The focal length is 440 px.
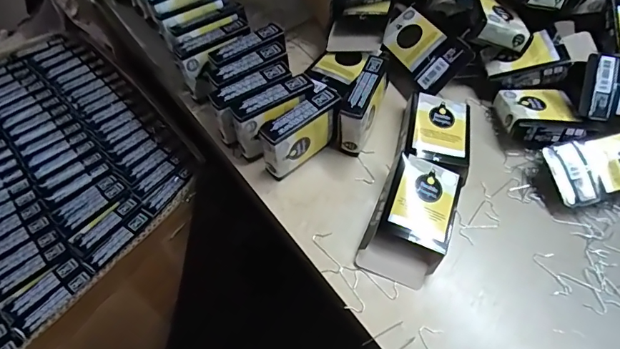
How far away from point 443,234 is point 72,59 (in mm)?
514

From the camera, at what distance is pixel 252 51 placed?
39.1 cm

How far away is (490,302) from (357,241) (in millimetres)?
109

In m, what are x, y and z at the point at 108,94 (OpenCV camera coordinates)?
(-0.244, -0.097, 0.531)

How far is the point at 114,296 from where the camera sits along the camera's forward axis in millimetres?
424

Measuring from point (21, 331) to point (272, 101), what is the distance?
286 mm

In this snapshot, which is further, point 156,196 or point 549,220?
point 156,196

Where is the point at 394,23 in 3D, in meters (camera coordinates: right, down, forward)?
(0.086, -0.154, 0.448)

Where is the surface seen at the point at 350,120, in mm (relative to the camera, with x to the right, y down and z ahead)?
(34, -45, 363)

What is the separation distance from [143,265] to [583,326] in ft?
1.26

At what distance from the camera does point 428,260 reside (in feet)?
1.12

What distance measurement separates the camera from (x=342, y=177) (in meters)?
0.39

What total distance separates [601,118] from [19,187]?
0.57 m

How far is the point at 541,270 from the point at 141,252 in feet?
1.15

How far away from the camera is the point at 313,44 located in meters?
0.48

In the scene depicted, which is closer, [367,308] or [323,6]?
[367,308]

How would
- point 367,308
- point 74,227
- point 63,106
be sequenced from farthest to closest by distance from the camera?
1. point 63,106
2. point 74,227
3. point 367,308

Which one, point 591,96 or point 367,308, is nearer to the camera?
point 367,308

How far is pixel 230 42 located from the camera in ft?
1.30

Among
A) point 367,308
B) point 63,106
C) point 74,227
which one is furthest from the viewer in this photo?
point 63,106

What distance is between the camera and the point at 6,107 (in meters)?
0.53

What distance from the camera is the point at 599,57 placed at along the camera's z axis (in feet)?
1.23

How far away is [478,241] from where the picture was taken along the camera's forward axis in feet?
1.17
